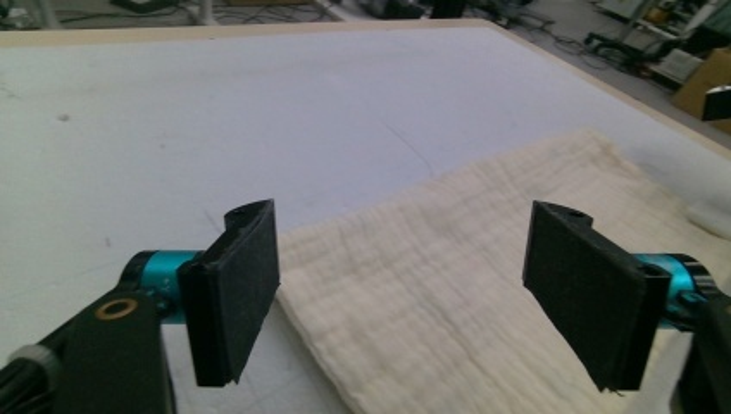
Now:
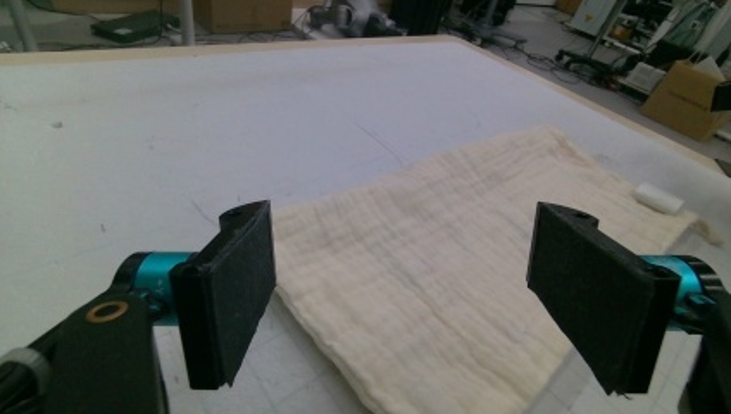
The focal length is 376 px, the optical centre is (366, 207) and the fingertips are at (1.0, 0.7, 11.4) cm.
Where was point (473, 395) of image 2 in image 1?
out of view
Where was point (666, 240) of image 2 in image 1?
[724, 270]
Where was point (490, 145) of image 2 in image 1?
[530, 153]
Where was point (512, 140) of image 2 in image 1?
[553, 147]
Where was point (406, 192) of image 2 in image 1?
[439, 209]
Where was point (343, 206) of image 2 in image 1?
[371, 225]
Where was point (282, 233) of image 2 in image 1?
[303, 258]
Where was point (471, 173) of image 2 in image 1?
[509, 186]
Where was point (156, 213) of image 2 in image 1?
[165, 224]
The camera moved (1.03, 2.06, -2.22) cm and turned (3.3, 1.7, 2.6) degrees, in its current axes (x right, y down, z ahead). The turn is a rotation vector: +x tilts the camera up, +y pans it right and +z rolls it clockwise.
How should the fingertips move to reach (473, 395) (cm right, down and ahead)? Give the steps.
Match in image 1: out of view, so can't triangulate
Depth by eye ≈ 15.4 cm
Right of the camera = (x − centre x) × depth / focal length = (473 − 366) × 15.4 / 376 = 4.4 cm
Down from the camera = (y − centre y) × depth / focal length = (395 − 207) × 15.4 / 376 = 7.7 cm
From the fingertips = (right, down, depth) − fingertips = (4.4, 7.7, 15.4) − (1.0, 0.7, 11.4) = (3.4, 7.0, 4.0) cm
Would the fingertips close on that exact spot? no
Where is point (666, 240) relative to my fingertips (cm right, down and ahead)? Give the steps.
Match in image 1: (724, 270)
Lens distortion: small
Corrected for the turn = (724, 270) rotated by (-3.3, -1.7, -2.6) degrees = (710, 275)
Disparity in x = 710 − 666 = 44 px
Pixels from centre = 710 − 366 = 344 px
Depth = (focal length × move right − pixels from centre × move ahead) / disparity = (376 × 1.03 − 344 × (-2.22)) / 44 = (387.28 − (-763.68)) / 44 = 1150.96 / 44 = 26.2 cm
Right of the camera ≈ 21.2 cm
Down from the camera ≈ 2.4 cm
From the fingertips = (right, down, depth) − fingertips = (21.2, 2.4, 26.2) − (1.0, 0.7, 11.4) = (20.2, 1.7, 14.8) cm
Would the fingertips close on that exact spot? no
